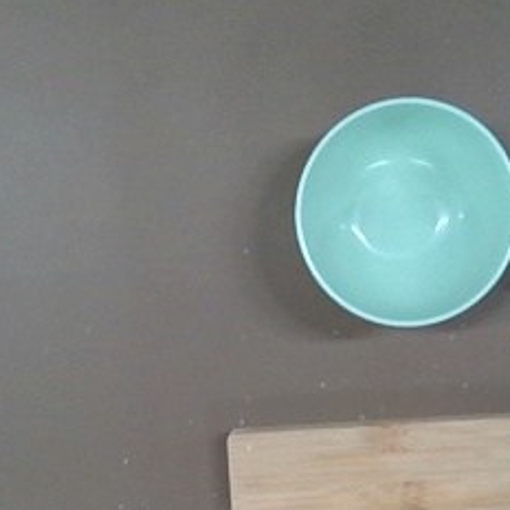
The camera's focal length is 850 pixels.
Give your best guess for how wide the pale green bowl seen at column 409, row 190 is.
11.9 centimeters.
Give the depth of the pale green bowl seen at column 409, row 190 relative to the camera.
48.8 centimeters.
